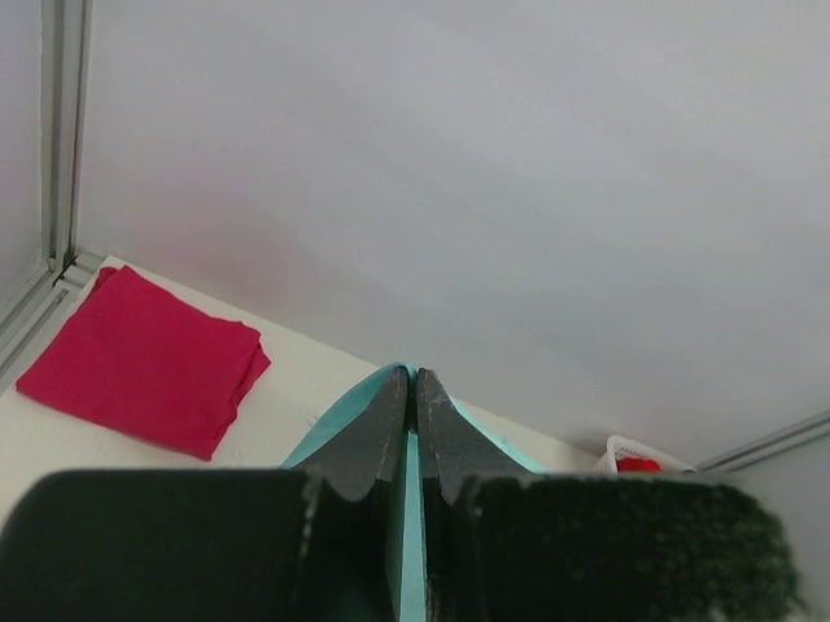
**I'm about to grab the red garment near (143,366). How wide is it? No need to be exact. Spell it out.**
Twenty-three centimetres.

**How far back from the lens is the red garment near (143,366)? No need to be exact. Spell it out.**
Sixty-four centimetres.

